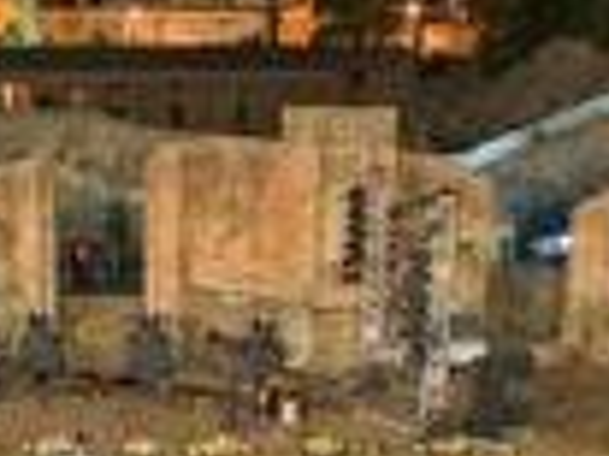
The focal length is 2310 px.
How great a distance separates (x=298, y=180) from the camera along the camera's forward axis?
25385 millimetres

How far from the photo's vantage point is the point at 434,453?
1977cm

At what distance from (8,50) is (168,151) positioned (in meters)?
19.4

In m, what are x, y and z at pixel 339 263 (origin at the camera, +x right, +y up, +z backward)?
(0.36, -0.39, -25.45)

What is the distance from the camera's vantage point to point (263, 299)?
84.5 ft

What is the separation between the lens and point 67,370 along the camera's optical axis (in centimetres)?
2497

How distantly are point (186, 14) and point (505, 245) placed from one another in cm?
2969

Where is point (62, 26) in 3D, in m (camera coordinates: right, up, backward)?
(-5.98, 4.92, -56.22)

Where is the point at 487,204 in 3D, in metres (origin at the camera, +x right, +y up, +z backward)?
(2.00, 0.27, -25.94)

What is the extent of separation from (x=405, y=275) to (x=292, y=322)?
1.33 meters

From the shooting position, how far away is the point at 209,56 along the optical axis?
143ft

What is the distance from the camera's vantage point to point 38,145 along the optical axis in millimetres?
31114

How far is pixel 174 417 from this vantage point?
76.8ft

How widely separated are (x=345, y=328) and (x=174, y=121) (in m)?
17.7

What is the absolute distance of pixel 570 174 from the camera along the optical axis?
3113 cm

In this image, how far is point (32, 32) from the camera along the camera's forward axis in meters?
55.4
